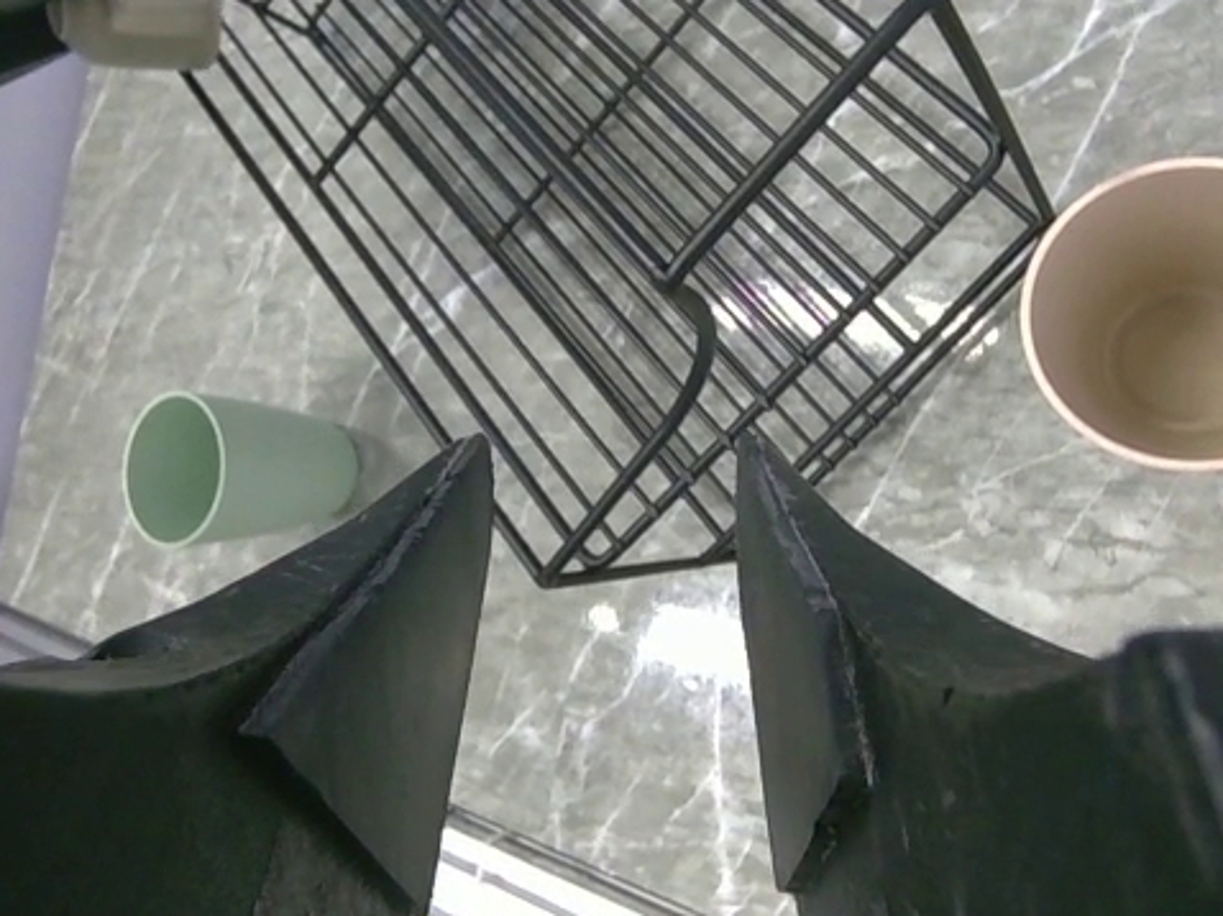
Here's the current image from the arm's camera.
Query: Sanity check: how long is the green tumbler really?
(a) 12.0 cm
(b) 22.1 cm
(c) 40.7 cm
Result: a
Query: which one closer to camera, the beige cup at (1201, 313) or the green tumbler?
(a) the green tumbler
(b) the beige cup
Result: b
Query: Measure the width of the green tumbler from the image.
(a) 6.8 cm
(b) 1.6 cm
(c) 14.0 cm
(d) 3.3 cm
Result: a
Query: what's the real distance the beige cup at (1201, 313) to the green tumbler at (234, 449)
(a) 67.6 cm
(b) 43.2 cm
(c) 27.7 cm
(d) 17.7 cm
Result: b
